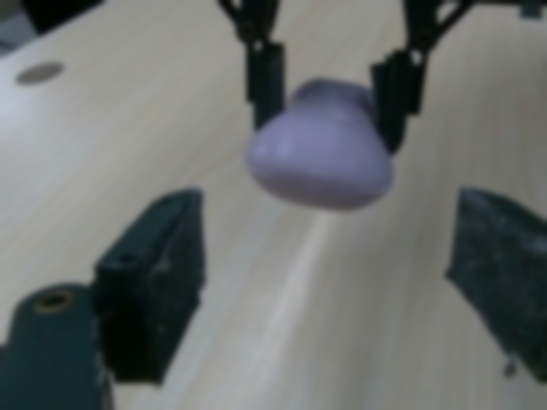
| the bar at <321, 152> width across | 4.9cm |
